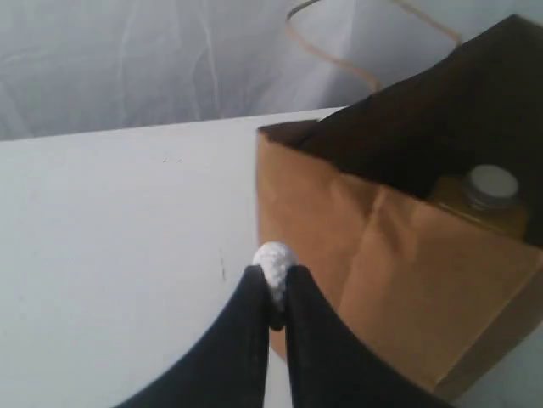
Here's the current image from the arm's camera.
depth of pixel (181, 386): 2.5 in
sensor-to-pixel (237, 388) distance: 2.5 in
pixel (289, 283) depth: 4.1 in
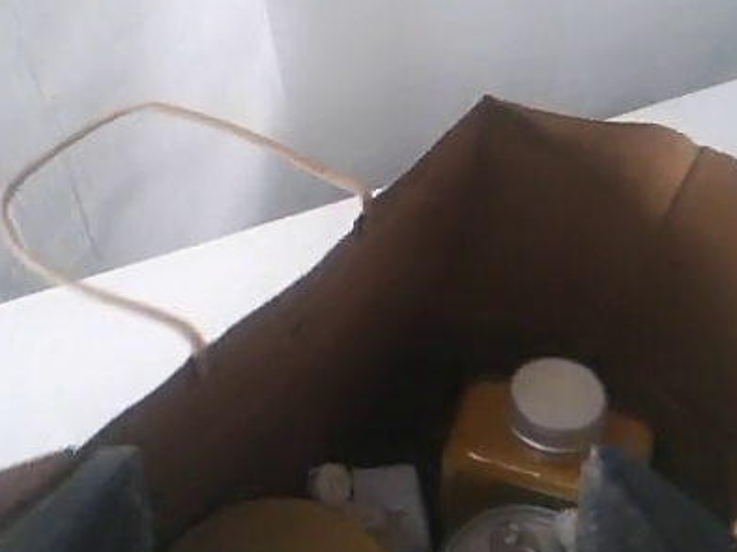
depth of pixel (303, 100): 26.1 in
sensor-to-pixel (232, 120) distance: 26.0 in
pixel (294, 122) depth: 26.5 in
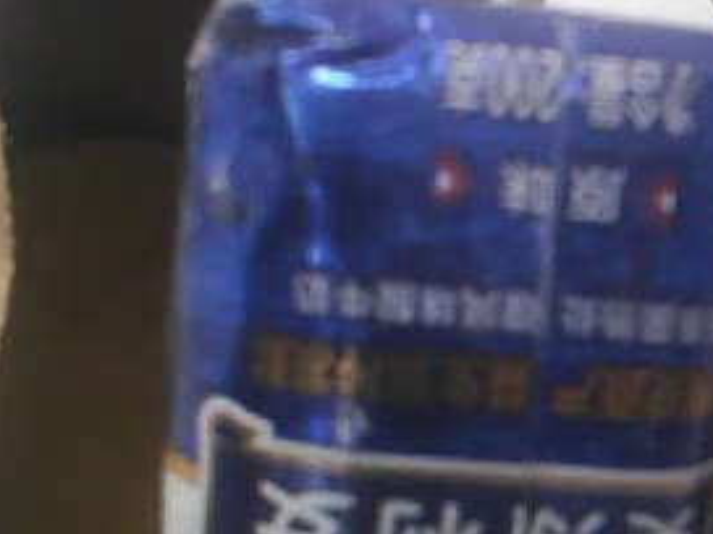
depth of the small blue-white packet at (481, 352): 3.0 in
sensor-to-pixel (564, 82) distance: 2.9 in
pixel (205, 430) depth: 3.3 in
